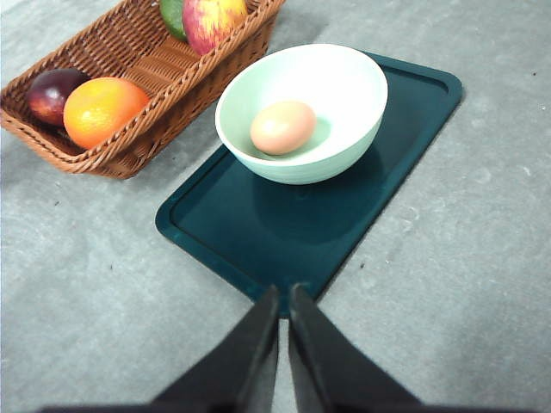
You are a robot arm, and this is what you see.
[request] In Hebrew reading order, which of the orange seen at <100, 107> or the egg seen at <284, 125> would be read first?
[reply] The egg
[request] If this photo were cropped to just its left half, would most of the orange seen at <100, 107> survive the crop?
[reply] Yes
